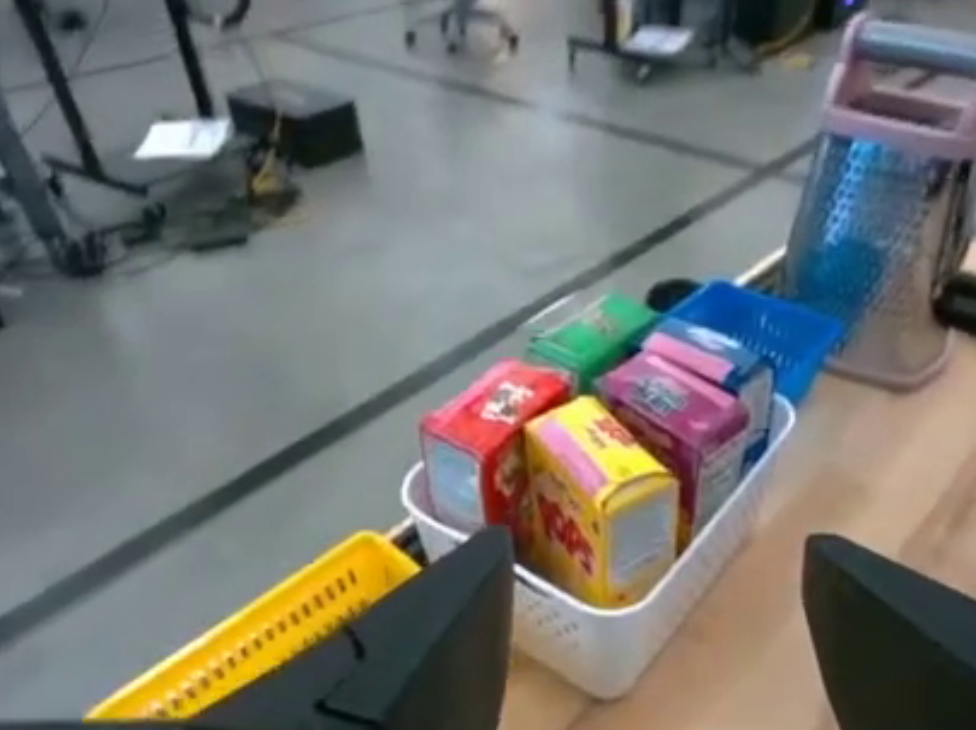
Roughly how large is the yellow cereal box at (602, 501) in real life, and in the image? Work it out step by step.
Real size ≈ 9.3 cm
Edge pixels: (598, 402), (607, 604)
Size in the image = √((607 - 598)² + (604 - 402)²) = 202 px
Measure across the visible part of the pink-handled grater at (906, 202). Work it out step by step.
Real size ≈ 12.2 cm
Edge pixels: (808, 180), (972, 217)
Size in the image = √((972 - 808)² + (217 - 180)²) = 168 px
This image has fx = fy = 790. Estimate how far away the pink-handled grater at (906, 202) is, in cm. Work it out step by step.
Depth = focal length × real size / size in the image = 790 × 12.2 / 168 = 57.4 cm
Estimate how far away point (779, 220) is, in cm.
277.3
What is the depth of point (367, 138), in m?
3.39
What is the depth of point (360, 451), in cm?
183.8
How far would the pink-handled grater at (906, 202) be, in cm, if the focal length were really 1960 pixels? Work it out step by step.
Depth = focal length × real size / size in the image = 1960 × 12.2 / 168 = 142.3 cm
